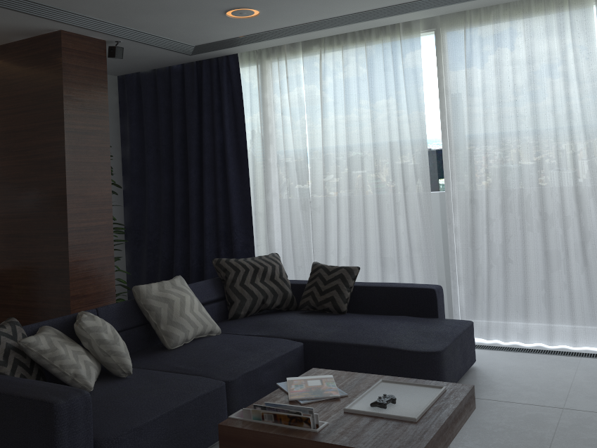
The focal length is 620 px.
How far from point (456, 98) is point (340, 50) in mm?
1155

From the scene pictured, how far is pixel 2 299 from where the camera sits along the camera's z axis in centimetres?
509

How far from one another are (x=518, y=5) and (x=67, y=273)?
3954 millimetres

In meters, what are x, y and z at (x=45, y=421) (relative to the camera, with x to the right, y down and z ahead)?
(-0.95, 0.73, 2.41)

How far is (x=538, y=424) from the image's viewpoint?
325 cm

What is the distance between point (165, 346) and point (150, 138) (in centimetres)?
307

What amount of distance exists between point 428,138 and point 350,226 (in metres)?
1.00

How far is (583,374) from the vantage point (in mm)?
3995

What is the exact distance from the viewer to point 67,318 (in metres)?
3.50

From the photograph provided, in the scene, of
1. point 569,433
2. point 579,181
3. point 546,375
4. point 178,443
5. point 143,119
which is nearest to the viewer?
point 178,443

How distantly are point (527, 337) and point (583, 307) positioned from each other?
1.50 ft

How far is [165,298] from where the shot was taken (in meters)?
3.94

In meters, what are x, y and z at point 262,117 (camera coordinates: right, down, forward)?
(-0.33, -0.99, 5.71)

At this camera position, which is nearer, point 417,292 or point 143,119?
point 417,292

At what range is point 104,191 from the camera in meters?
4.98

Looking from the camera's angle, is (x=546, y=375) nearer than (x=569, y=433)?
No

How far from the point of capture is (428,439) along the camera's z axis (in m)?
2.28

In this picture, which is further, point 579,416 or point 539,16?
point 539,16

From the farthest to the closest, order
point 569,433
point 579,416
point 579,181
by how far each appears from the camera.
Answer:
point 579,181 → point 579,416 → point 569,433

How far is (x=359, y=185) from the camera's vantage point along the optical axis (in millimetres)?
5362

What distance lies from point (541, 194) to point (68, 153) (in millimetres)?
3534

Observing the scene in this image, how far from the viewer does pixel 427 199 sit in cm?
506

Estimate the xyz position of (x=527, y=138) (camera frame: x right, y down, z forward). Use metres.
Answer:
(1.72, -0.64, 4.64)
